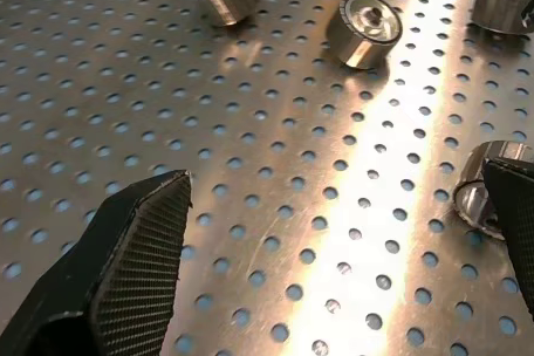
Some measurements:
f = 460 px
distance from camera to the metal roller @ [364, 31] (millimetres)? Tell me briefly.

From the viewpoint of this photo, the metal roller @ [364, 31] is 262 mm away.

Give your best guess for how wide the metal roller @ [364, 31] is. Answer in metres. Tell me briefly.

A gripper closing on the metal roller @ [364, 31] needs an opening of about 0.038 m.

